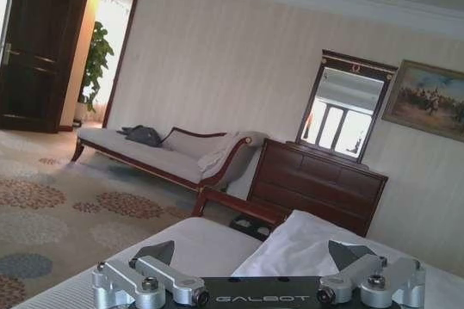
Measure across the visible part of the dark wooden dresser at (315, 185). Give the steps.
Physical span ≈ 112.9 cm
Endpoints: (257, 167), (376, 204)
Span in pixels = √((376 - 257)² + (204 - 167)²) = 125 px
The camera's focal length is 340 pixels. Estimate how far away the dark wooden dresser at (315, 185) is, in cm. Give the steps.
Depth = focal length · physical span / span in pixels = 340 · 112.9 / 125 = 307.1 cm
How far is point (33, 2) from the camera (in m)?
3.830
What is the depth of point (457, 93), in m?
3.168
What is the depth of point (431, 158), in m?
3.276
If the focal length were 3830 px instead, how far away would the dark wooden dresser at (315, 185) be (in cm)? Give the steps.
Depth = focal length · physical span / span in pixels = 3830 · 112.9 / 125 = 3459.3 cm
